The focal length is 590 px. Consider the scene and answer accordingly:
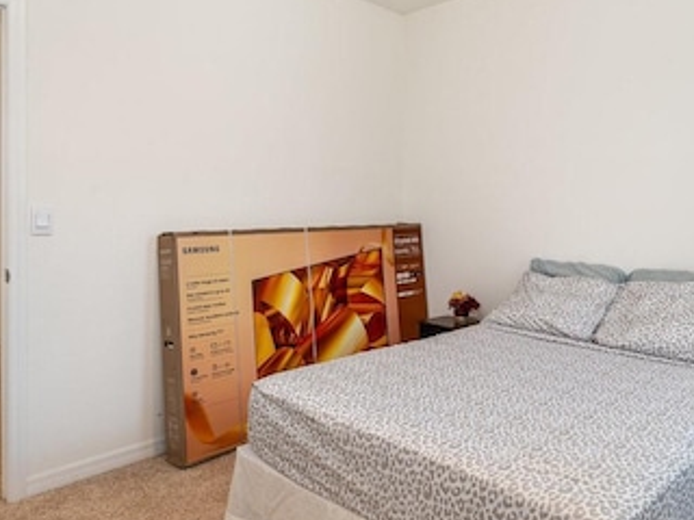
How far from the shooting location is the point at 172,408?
9.85ft

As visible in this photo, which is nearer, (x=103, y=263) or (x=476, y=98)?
(x=103, y=263)

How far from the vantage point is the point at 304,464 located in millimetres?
1992

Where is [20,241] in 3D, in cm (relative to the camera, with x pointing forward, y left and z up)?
(262, 138, 9)

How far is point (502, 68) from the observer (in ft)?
11.6

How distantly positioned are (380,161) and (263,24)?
124 centimetres

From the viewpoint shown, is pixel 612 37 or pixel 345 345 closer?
pixel 612 37

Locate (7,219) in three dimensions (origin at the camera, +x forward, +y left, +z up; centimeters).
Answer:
(260, 143, 18)

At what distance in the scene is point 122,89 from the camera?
9.34 feet

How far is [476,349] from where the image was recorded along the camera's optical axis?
8.68 ft

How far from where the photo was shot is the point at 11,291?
2638 mm

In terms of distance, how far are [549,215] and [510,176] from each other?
367mm

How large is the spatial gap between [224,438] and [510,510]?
1.96 metres

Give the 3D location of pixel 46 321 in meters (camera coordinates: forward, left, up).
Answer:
(2.74, 1.31, -0.26)

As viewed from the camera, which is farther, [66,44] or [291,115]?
[291,115]

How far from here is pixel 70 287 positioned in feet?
9.19

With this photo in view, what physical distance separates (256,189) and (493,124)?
1.53 m

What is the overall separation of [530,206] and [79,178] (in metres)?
2.43

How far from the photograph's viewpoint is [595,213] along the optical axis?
315 centimetres

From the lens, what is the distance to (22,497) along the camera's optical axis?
8.83 ft

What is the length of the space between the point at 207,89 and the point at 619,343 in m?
2.42
